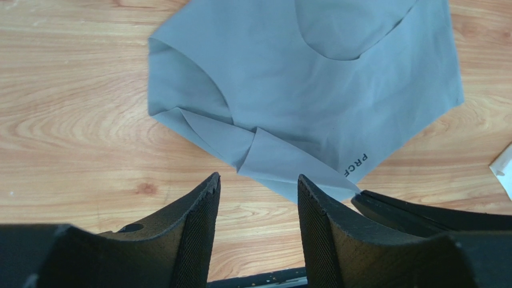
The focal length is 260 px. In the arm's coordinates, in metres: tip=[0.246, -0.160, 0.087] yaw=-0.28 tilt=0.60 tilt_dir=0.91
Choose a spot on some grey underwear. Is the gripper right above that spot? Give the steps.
Grey underwear: pixel (312, 77)
Where the gripper would land: (236, 140)
Error right in the picture ~ 0.066 m
Error up in the picture ~ 0.051 m
Picture right, in the arm's axes = (cos(yaw), sin(yaw)) = (cos(-0.28), sin(-0.28)) = (0.961, -0.276)
Picture up, in the arm's axes = (-sin(yaw), cos(yaw)) = (0.276, 0.961)
Move = error right * picture right + error up * picture up = 0.066 * (0.961, -0.276) + 0.051 * (0.276, 0.961) = (0.078, 0.031) m
Goal = tip + move = (0.246, -0.160) + (0.078, 0.031) = (0.324, -0.129) m
Length of the move = sqrt(0.078**2 + 0.031**2) = 0.084 m
Lined up (within 0.02 m)? 0.084 >= 0.02, so no
